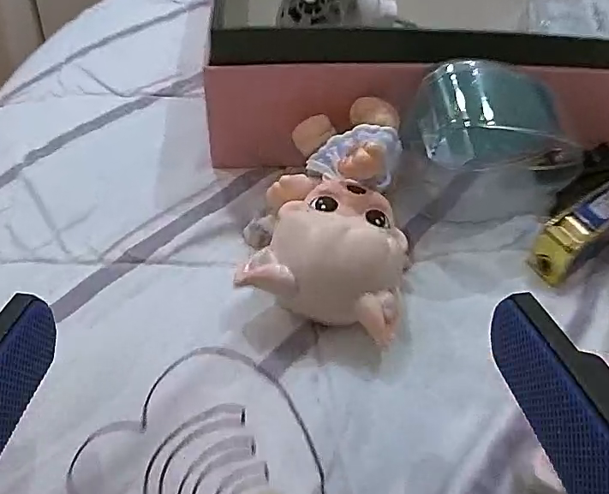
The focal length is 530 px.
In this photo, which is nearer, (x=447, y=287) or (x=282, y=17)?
(x=447, y=287)

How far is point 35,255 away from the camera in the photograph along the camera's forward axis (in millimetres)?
164

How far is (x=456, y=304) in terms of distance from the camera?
0.16 m

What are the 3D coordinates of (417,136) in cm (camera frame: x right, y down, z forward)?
(4.1, -3.9, 18.3)

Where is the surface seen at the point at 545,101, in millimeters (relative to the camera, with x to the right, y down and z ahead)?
(87, -48, 170)

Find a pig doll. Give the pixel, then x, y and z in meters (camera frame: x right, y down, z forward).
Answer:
[331, 242], at (0.007, -0.001, 0.141)

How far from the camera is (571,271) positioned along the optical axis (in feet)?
0.56

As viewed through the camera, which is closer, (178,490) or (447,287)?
(178,490)

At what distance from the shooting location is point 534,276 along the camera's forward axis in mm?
172

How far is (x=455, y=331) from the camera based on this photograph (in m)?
0.16

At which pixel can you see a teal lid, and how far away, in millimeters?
(486, 118), 158 millimeters

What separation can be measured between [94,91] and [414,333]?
17.7cm

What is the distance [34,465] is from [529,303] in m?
0.13

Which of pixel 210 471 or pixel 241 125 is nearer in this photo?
pixel 210 471

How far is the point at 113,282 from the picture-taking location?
0.528 ft

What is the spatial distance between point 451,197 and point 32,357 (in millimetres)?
154

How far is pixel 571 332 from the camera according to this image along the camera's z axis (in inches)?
6.16

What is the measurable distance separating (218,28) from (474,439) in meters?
0.15

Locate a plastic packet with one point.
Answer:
(571, 7)

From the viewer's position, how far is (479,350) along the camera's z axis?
0.15 metres

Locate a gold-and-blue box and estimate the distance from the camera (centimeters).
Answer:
(593, 221), 16.8 centimeters
